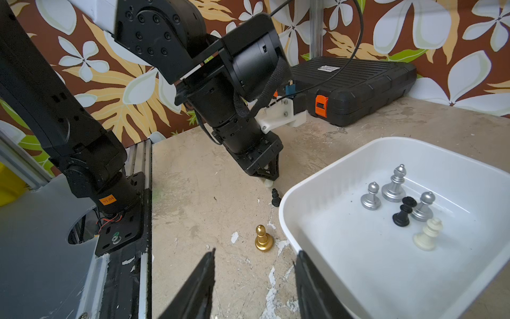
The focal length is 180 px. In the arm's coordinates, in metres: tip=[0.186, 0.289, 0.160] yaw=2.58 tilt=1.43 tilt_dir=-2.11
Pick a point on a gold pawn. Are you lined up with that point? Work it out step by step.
Gold pawn: pixel (264, 238)
Going straight down, the gripper lands: below the picture
Offset right in the picture ≈ -0.010 m
Offset up in the picture ≈ 0.097 m
Picture right, in the arm's axes = (cos(yaw), sin(yaw)) = (cos(2.58), sin(2.58)) = (-0.846, 0.533)
Picture up, in the arm's axes = (-sin(yaw), cos(yaw)) = (-0.533, -0.846)
Move = offset right · picture right + offset up · picture up = -0.010 · (-0.846, 0.533) + 0.097 · (-0.533, -0.846) = (-0.043, -0.087) m
New position = tip + move = (0.186, 0.289) + (-0.043, -0.087) = (0.143, 0.202) m
Length of the move = √((-0.043)² + (-0.087)²) = 0.097 m
Lined up (within 0.02 m)? 0.097 ≥ 0.02, so no
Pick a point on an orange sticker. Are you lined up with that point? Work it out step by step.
Orange sticker: pixel (109, 200)
Going straight down, the gripper lands: below the picture
Offset right in the picture ≈ -0.290 m
Offset up in the picture ≈ 0.177 m
Picture right, in the arm's axes = (cos(yaw), sin(yaw)) = (cos(2.58), sin(2.58)) = (-0.846, 0.533)
Picture up, in the arm's axes = (-sin(yaw), cos(yaw)) = (-0.533, -0.846)
Move = offset right · picture right + offset up · picture up = -0.290 · (-0.846, 0.533) + 0.177 · (-0.533, -0.846) = (0.151, -0.304) m
New position = tip + move = (0.186, 0.289) + (0.151, -0.304) = (0.337, -0.015) m
Length of the move = √(0.151² + (-0.304)²) = 0.339 m
Lined up (within 0.02 m)? 0.339 ≥ 0.02, so no
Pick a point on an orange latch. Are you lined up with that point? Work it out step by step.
Orange latch: pixel (321, 100)
Going straight down, the gripper lands: below the picture
Offset right in the picture ≈ 0.156 m
Offset up in the picture ≈ 0.407 m
Picture right, in the arm's axes = (cos(yaw), sin(yaw)) = (cos(2.58), sin(2.58)) = (-0.846, 0.533)
Picture up, in the arm's axes = (-sin(yaw), cos(yaw)) = (-0.533, -0.846)
Move = offset right · picture right + offset up · picture up = 0.156 · (-0.846, 0.533) + 0.407 · (-0.533, -0.846) = (-0.349, -0.261) m
New position = tip + move = (0.186, 0.289) + (-0.349, -0.261) = (-0.163, 0.028) m
Length of the move = √((-0.349)² + (-0.261)²) = 0.436 m
Lined up (within 0.02 m)? 0.436 ≥ 0.02, so no
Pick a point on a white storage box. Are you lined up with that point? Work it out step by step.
White storage box: pixel (388, 279)
Going straight down, the gripper lands: below the picture
Offset right in the picture ≈ 0.125 m
Offset up in the picture ≈ 0.045 m
Picture right, in the arm's axes = (cos(yaw), sin(yaw)) = (cos(2.58), sin(2.58)) = (-0.846, 0.533)
Picture up, in the arm's axes = (-sin(yaw), cos(yaw)) = (-0.533, -0.846)
Move = offset right · picture right + offset up · picture up = 0.125 · (-0.846, 0.533) + 0.045 · (-0.533, -0.846) = (-0.130, 0.029) m
New position = tip + move = (0.186, 0.289) + (-0.130, 0.029) = (0.056, 0.318) m
Length of the move = √((-0.130)² + 0.029²) = 0.133 m
Lined up (within 0.02 m)? 0.133 ≥ 0.02, so no
